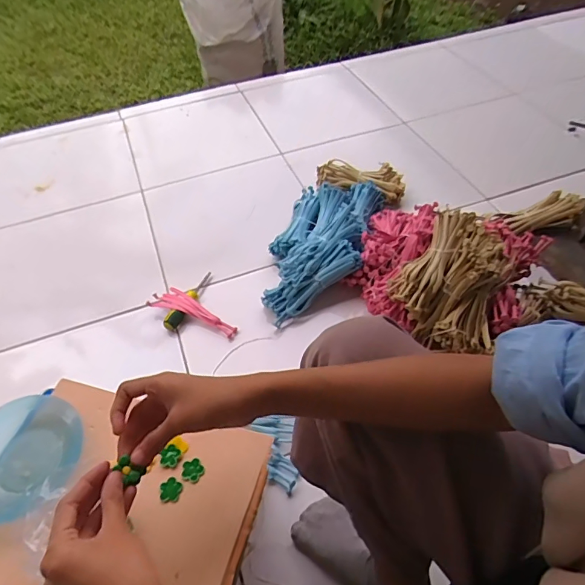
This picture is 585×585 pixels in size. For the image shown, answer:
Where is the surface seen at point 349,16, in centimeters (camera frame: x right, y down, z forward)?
(27.5, -134.1, 211.7)

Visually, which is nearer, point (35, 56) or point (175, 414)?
point (175, 414)

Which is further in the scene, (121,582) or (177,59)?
(177,59)

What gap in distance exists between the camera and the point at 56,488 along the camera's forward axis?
16.03 inches

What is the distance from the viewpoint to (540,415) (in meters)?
0.30

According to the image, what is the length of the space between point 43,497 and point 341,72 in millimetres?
1452

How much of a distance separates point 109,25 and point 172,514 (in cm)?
265.4

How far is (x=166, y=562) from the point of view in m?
0.41

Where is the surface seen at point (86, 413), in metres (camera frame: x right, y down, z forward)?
(-0.238, 0.140, 0.505)

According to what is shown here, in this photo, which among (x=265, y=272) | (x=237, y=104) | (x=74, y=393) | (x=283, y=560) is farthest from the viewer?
(x=237, y=104)

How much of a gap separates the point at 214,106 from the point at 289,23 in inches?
38.37

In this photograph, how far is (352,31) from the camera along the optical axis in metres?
2.03

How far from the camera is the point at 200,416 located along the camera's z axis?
1.176 ft

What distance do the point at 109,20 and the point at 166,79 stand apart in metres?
0.73

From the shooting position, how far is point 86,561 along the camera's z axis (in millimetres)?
295

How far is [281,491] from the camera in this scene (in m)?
0.67

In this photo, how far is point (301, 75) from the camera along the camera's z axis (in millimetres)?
1420

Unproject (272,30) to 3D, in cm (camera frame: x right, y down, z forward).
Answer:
(-7.4, -95.2, 158.4)

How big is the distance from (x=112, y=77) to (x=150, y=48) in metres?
0.30

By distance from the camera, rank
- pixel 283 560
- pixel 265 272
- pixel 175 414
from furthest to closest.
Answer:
pixel 265 272 → pixel 283 560 → pixel 175 414

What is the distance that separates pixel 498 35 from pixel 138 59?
157.3 centimetres

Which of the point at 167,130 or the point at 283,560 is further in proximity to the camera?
the point at 167,130

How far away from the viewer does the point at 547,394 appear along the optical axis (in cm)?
29.1
